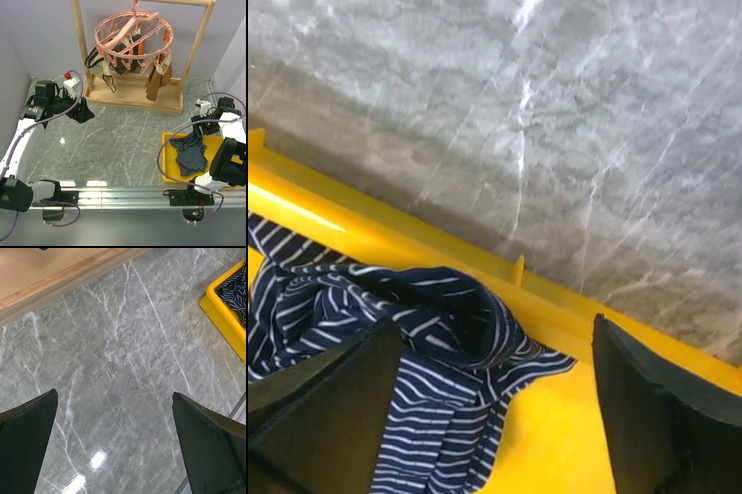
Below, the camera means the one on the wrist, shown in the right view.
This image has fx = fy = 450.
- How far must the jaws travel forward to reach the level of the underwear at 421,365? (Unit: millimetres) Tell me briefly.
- The approach depth from the fingertips to the underwear at 421,365 is about 11 mm.
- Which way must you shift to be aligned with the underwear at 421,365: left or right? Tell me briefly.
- To line up with the underwear at 421,365, the gripper must shift left.
